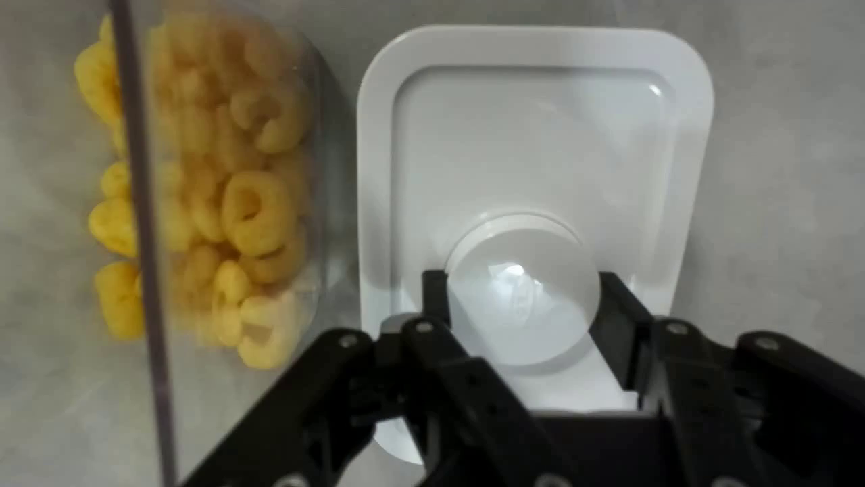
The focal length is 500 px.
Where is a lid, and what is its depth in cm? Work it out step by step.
Position in the image: (532, 126)
Edge pixels: (359, 211), (688, 223)
Size in pixels = √((688 - 359)² + (223 - 211)²) = 329 px
Real size ≈ 11.6 cm
Depth = focal length · real size / size in pixels = 500 · 11.6 / 329 = 17.6 cm
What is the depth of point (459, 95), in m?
0.159
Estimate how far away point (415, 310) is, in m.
0.184
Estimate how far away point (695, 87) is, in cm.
15.6
